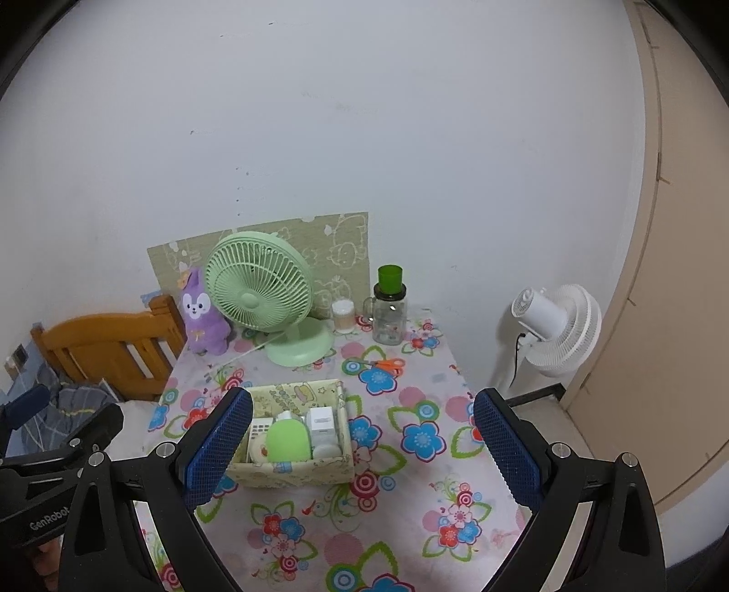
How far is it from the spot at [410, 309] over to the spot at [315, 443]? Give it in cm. Roughly 47.9 cm.
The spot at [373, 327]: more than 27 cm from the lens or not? Yes.
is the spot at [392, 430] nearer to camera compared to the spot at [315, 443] No.
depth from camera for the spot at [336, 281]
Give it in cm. Roughly 72.3 cm.
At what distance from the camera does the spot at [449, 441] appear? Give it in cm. Roughly 44.7 cm.
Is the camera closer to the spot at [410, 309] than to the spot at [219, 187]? No.
